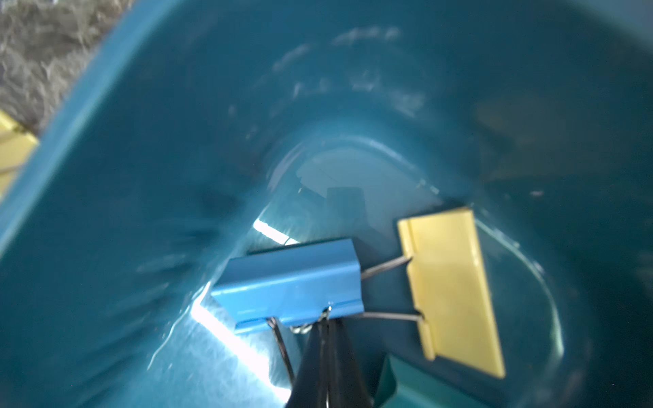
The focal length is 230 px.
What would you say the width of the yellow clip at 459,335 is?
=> 2.7 centimeters
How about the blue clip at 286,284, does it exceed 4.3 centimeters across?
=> nope
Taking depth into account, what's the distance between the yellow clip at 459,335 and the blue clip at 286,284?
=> 6.5 centimeters
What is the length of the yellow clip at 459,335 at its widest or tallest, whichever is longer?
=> 5.2 centimeters
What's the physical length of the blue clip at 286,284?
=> 5.2 centimeters
